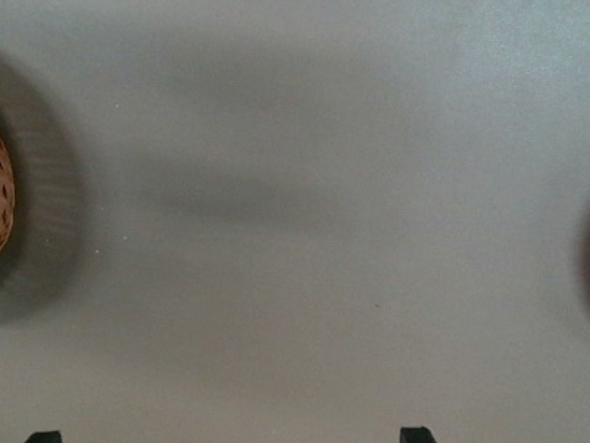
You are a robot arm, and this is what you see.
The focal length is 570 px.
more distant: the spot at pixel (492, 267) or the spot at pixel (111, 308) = spot at pixel (111, 308)
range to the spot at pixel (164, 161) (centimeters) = 43.4
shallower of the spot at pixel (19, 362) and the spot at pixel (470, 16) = spot at pixel (470, 16)
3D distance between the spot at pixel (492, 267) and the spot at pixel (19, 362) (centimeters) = 42.2
